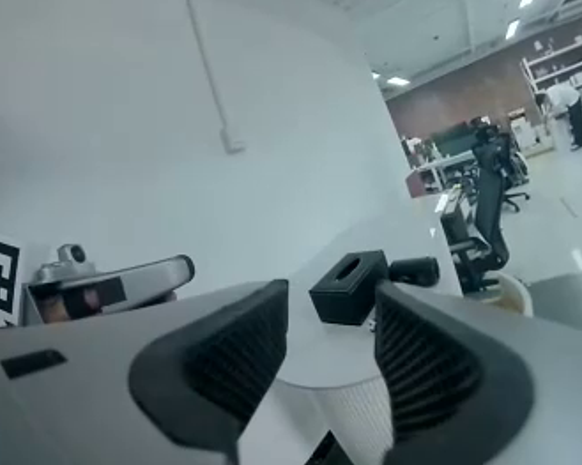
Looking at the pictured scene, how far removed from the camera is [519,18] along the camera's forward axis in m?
2.55

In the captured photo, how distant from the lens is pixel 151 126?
2.457 ft

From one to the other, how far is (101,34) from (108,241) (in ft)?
2.09

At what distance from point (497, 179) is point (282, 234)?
1372 millimetres

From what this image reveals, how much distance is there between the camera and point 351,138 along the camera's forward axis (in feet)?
5.40

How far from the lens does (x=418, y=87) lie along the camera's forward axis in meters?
4.43

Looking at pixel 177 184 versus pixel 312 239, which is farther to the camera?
pixel 312 239

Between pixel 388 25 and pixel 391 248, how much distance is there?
3348 mm

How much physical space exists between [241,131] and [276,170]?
0.22 meters

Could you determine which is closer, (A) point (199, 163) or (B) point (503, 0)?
(A) point (199, 163)

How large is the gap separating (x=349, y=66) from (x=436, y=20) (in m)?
2.44

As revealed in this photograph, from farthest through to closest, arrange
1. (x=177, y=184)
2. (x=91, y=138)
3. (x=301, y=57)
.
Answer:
1. (x=301, y=57)
2. (x=177, y=184)
3. (x=91, y=138)

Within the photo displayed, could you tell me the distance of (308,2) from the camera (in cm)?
156.6

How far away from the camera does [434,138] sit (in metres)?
3.76

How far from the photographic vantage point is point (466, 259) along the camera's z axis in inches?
58.70

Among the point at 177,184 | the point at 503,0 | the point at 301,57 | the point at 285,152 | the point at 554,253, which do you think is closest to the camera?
the point at 177,184

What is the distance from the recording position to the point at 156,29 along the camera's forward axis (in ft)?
2.45

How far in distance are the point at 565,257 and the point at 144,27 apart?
2.98 metres

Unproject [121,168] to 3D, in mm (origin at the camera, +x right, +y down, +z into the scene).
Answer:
(-477, -152, 683)

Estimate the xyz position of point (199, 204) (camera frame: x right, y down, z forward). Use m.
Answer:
(-0.295, -0.082, 0.850)

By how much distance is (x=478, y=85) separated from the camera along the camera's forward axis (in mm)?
3711

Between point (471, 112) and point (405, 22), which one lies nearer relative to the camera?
point (405, 22)

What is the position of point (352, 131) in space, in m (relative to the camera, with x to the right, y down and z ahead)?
(0.415, -0.674, 1.673)
